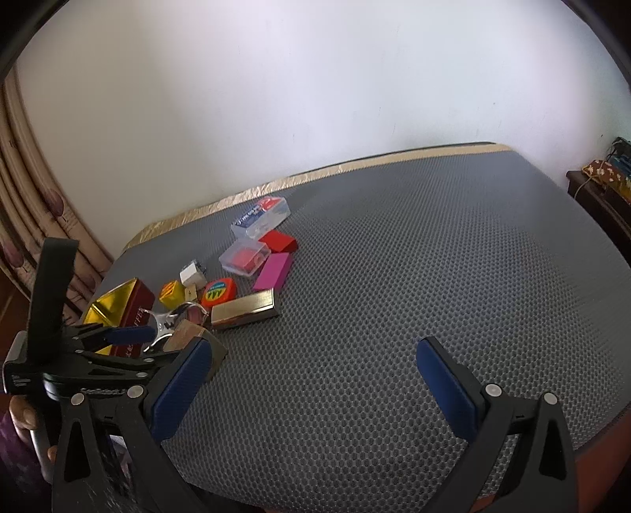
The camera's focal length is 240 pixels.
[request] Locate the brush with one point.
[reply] No brush in view
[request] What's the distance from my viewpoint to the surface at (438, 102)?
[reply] 37.5 centimetres
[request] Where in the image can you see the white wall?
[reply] (315, 98)
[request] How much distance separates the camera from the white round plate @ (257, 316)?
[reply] Not visible
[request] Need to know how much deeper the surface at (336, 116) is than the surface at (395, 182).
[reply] 7.6 centimetres
